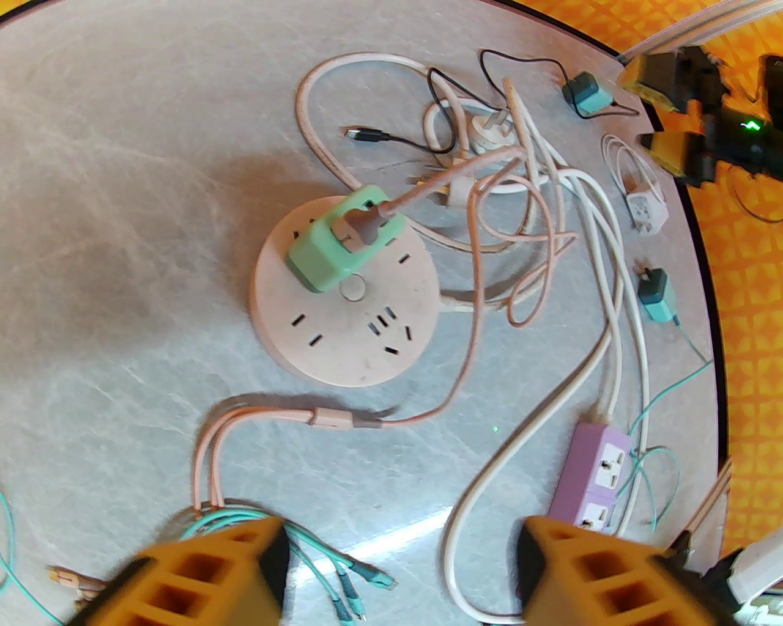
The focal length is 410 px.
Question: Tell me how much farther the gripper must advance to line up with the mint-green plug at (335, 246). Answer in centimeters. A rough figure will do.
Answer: Roughly 10 centimeters ahead of the tips.

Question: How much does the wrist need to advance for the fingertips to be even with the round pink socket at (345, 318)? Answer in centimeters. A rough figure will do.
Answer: About 12 centimeters along the axis.

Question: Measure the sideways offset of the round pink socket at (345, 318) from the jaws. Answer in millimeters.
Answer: From here, 12 millimeters to the left.

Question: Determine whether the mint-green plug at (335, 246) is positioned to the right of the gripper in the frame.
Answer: Nope.

